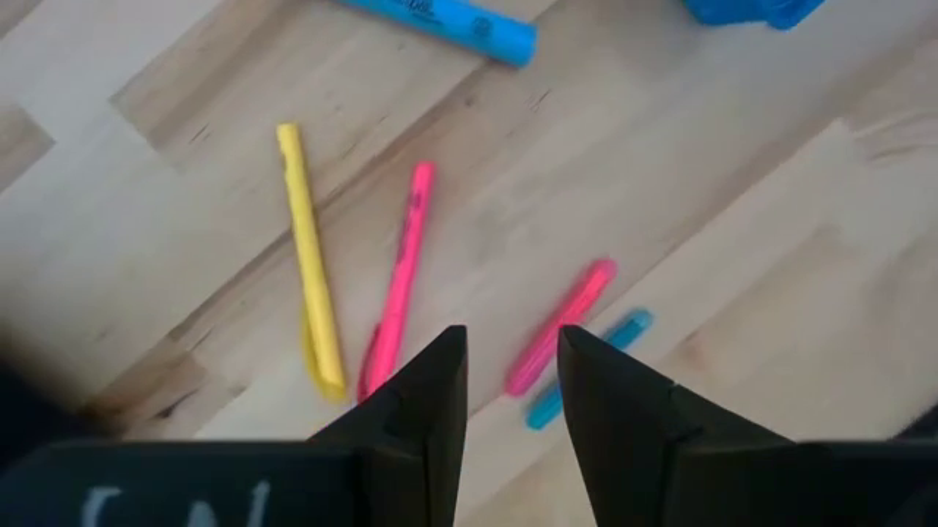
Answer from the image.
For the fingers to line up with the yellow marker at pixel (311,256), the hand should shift 87 mm left.
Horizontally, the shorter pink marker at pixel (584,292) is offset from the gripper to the right.
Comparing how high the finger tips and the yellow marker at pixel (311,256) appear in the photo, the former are lower.
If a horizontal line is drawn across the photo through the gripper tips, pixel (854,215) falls above it.
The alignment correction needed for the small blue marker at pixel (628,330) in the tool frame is 73 mm right and 64 mm down.
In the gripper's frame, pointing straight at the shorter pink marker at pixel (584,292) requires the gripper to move down.
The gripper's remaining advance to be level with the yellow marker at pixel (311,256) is 115 mm.
